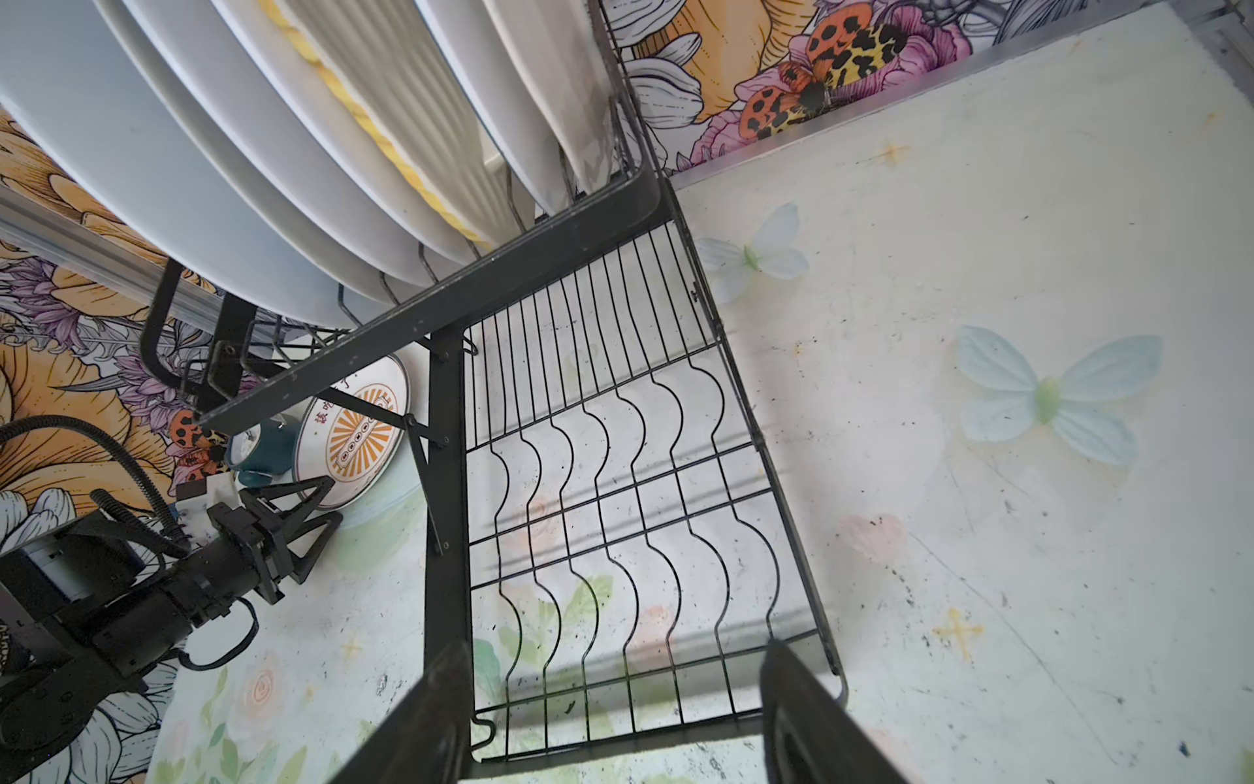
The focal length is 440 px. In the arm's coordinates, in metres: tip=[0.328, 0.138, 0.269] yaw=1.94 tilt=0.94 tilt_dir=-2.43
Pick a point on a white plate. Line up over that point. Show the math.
White plate: pixel (546, 28)
Where the gripper would land: (761, 628)
Gap right in the image ≈ -0.007 m
Gap up in the image ≈ 0.165 m
Image right, in the arm's axes = (cos(yaw), sin(yaw)) = (cos(1.94), sin(1.94)) = (-0.361, 0.933)
Image up, in the arm's axes = (-sin(yaw), cos(yaw)) = (-0.933, -0.361)
Move = gap right × image right + gap up × image up = -0.007 × (-0.361, 0.933) + 0.165 × (-0.933, -0.361) = (-0.151, -0.066) m
Target = tip + move = (0.328, 0.138) + (-0.151, -0.066) = (0.177, 0.072) m
Distance to move = √((-0.151)² + (-0.066)²) = 0.165 m
Lined up to begin with (within 0.02 m)? 0.165 ≥ 0.02, so no
